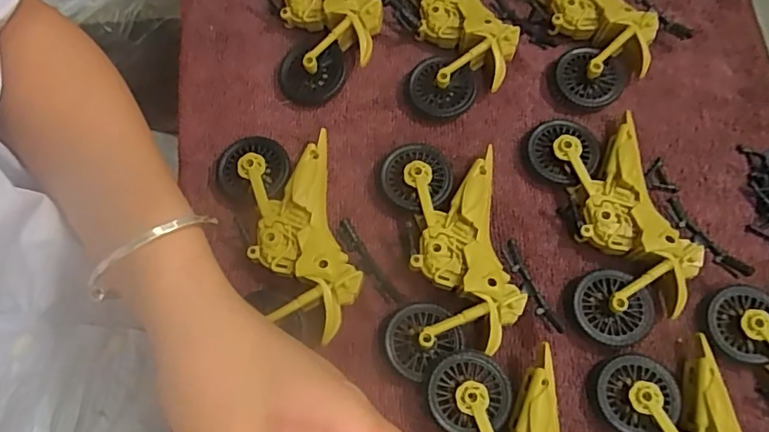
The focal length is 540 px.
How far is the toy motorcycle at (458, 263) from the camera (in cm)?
26.7
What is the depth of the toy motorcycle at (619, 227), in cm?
27.1
